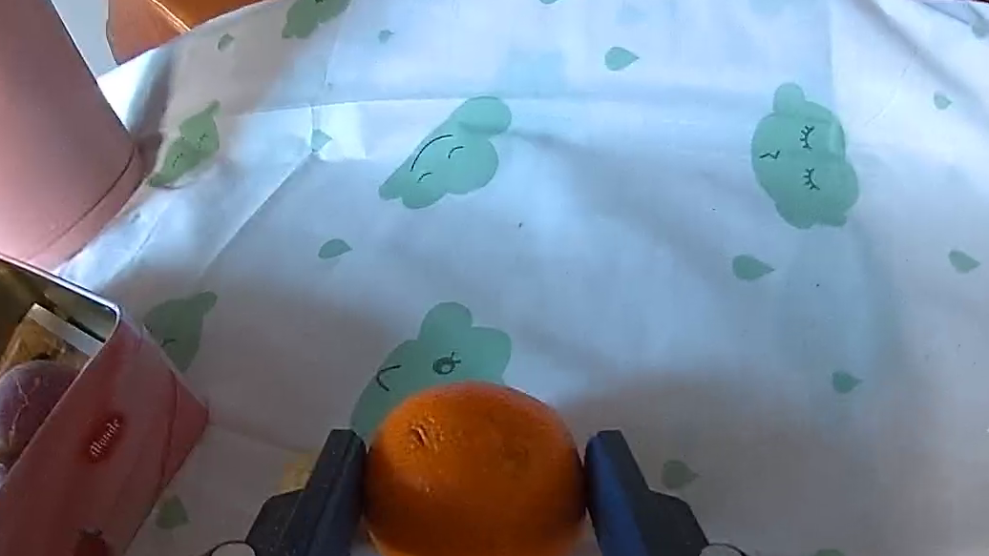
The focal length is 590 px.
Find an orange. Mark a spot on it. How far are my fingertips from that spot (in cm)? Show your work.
Where the fingertips would meet: at (477, 456), depth ~ 12.9 cm
Orange: at (472, 485), depth ~ 10.3 cm
Forward = object depth - fingertip depth = 10.3 - 12.9 = -2.6 cm
Right of the fingertips ~ -0.1 cm
Down from the fingertips ~ -0.2 cm
Distance = sqrt(forward**2 + right**2 + down**2) = sqrt((-2.6)**2 + (-0.1)**2 + (-0.2)**2) = 2.6 cm
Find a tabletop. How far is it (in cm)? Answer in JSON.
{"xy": [655, 229], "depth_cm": 19.1}
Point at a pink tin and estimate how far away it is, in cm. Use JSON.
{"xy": [83, 459], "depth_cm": 13.1}
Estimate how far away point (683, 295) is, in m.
0.169
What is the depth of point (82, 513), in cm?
13.0
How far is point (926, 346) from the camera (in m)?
0.135
